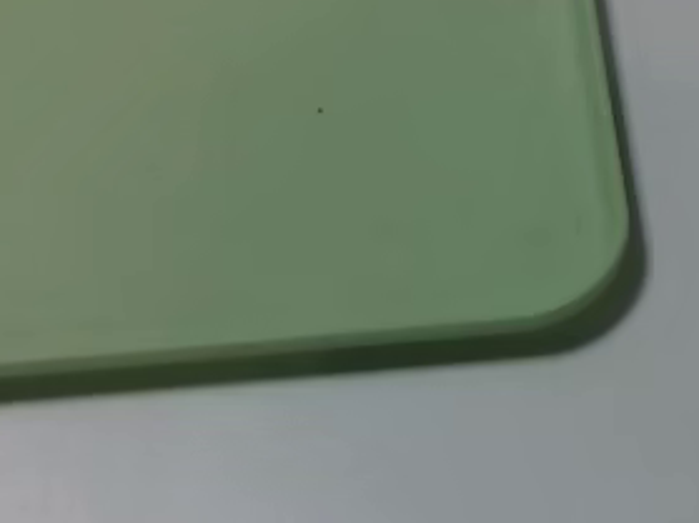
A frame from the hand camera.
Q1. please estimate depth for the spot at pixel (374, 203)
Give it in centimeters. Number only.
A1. 42.1

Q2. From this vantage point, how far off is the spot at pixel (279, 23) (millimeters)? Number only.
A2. 459

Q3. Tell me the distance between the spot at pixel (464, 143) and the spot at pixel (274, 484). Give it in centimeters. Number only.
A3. 11.4

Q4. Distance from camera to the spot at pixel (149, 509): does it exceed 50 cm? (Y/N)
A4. N.

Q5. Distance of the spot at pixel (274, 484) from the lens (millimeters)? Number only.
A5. 379

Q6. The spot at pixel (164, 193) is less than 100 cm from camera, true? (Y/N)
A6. Y.

